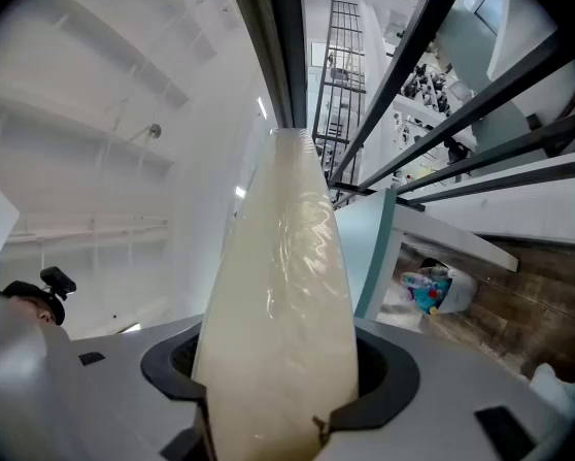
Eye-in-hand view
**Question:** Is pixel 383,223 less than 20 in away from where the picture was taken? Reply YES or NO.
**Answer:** YES

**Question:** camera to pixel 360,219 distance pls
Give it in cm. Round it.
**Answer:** I'd estimate 38 cm.

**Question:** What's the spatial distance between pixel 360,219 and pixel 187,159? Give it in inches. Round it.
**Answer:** I get 129 in.

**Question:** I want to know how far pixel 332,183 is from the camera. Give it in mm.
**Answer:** About 848 mm.

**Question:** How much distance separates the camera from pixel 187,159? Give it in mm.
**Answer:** Looks like 2508 mm.

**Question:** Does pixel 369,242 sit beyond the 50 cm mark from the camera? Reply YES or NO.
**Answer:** NO

